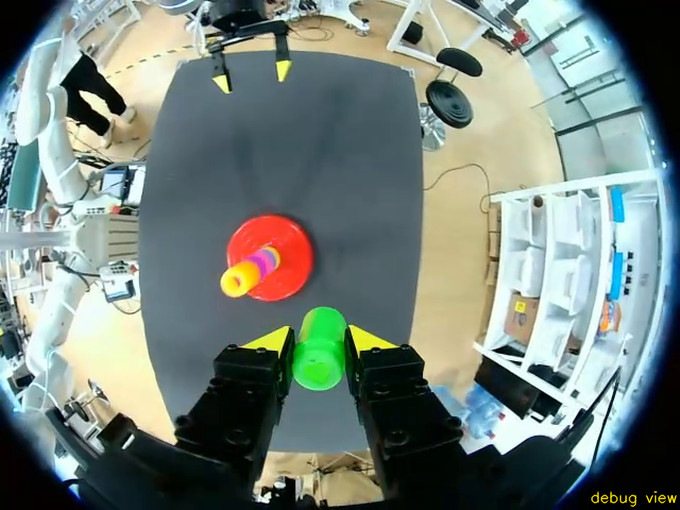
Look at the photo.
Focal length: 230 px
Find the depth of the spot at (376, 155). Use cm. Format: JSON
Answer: {"result_cm": 46.0}
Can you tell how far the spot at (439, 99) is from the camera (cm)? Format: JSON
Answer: {"result_cm": 87.1}
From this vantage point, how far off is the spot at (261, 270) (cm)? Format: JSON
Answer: {"result_cm": 26.9}
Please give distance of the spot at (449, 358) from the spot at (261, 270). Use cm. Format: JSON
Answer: {"result_cm": 165.2}
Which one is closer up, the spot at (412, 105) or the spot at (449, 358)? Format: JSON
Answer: {"result": "spot at (412, 105)"}
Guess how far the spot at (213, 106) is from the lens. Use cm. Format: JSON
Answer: {"result_cm": 41.2}
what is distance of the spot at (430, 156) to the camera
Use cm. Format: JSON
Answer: {"result_cm": 124.0}
